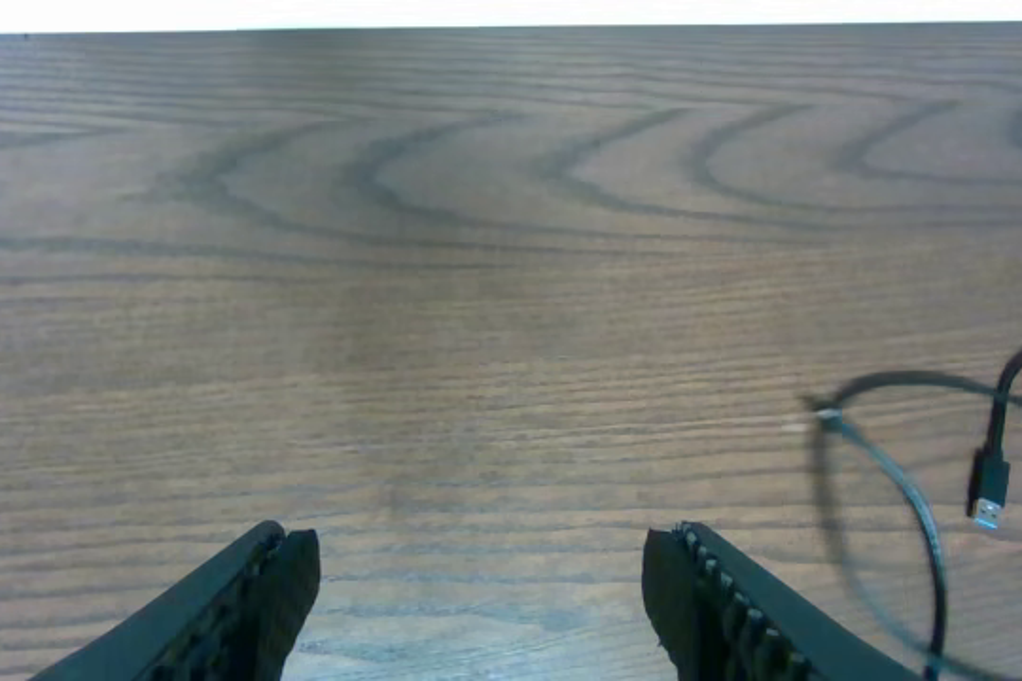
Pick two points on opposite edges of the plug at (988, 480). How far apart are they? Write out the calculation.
Actual span: about 4.4 cm
Endpoints: (981, 525), (994, 451)
Span in pixels = sqrt((994 - 981)^2 + (525 - 451)^2) = 75 px
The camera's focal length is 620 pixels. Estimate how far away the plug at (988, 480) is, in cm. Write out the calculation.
Distance from the camera = focal length * actual span / span in pixels = 620 * 4.4 / 75 = 36.4 cm
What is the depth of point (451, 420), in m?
0.320
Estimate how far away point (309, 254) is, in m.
0.333
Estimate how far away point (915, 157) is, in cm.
40.3
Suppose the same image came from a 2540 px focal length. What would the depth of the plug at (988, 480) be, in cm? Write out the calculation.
Distance from the camera = focal length * actual span / span in pixels = 2540 * 4.4 / 75 = 149.0 cm
